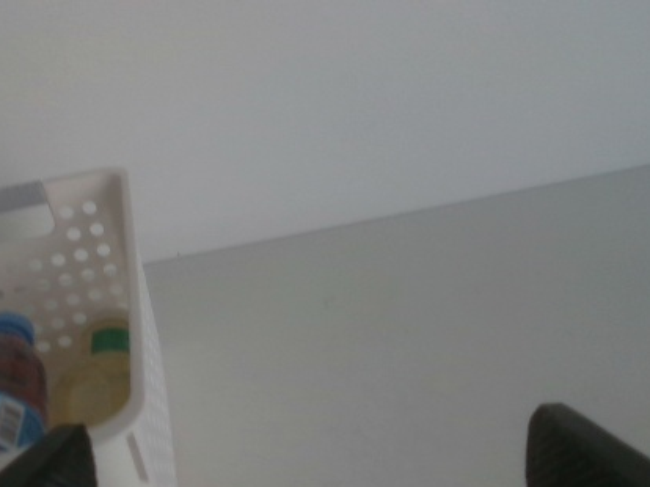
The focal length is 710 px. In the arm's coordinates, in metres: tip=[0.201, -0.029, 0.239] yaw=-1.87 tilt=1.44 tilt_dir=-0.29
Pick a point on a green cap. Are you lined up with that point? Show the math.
Green cap: pixel (112, 340)
Where the gripper would land if lowered straight down: below the picture
Gap right in the picture ≈ -0.139 m
Gap up in the picture ≈ 0.293 m
Picture right, in the arm's axes = (cos(yaw), sin(yaw)) = (cos(-1.87), sin(-1.87)) = (-0.295, -0.956)
Picture up, in the arm's axes = (-sin(yaw), cos(yaw)) = (0.956, -0.295)
Move = gap right * picture right + gap up * picture up = -0.139 * (-0.295, -0.956) + 0.293 * (0.956, -0.295) = (0.321, 0.046) m
New position = tip + move = (0.201, -0.029) + (0.321, 0.046) = (0.522, 0.017) m
Distance to move = sqrt(0.321^2 + 0.046^2) = 0.324 m
Lined up (within 0.02 m)? 0.324 >= 0.02, so no
